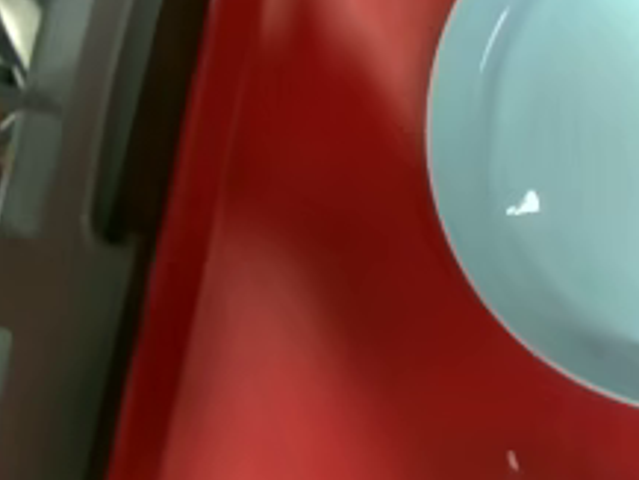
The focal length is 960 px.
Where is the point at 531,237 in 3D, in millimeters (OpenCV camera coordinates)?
(73, -1, 324)

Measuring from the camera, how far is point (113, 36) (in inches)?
15.19

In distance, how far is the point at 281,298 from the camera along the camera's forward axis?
382mm

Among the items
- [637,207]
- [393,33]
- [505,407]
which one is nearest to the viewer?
[637,207]

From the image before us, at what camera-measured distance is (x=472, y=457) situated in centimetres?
33.7

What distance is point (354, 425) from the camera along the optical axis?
0.363 m

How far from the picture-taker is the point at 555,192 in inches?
12.62

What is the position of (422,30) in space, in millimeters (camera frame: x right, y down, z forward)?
(39, -79, 353)

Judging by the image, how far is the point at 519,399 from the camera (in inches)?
12.94

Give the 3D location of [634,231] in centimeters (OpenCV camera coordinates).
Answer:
(10.4, -0.3, 30.6)

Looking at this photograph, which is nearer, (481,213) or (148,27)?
(481,213)

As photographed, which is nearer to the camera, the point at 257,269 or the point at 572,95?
the point at 572,95

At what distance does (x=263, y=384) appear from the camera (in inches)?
15.14

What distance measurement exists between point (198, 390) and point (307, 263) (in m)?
0.071

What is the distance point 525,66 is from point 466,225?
0.196 feet

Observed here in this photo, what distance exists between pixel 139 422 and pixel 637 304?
0.207 m

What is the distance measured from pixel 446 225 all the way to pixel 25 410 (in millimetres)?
185

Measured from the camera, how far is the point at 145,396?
0.405 metres

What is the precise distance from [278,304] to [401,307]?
5.4 centimetres

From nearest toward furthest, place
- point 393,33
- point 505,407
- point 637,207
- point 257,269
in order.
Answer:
point 637,207
point 505,407
point 393,33
point 257,269

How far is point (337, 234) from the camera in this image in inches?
14.56

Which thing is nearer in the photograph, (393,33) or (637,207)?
(637,207)

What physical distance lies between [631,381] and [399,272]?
0.313 feet
